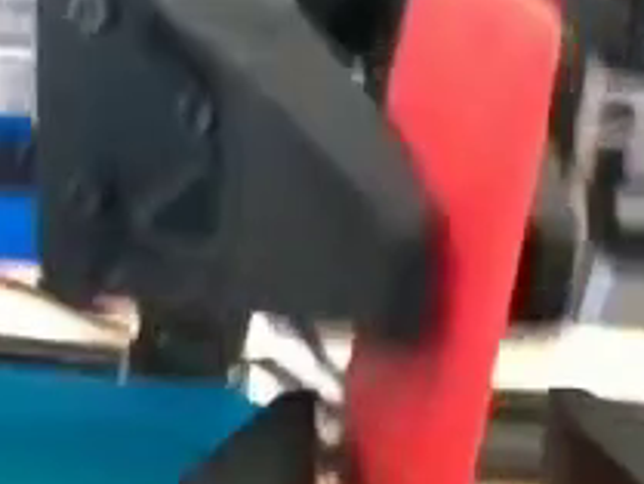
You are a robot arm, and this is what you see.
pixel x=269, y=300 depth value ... 4.0 in
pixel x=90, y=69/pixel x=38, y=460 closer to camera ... pixel x=90, y=69
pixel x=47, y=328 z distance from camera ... 21.9 in
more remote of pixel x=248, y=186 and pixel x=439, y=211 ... pixel x=248, y=186
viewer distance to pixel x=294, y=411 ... 3.8 in
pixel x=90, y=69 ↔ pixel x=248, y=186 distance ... 1.4 in
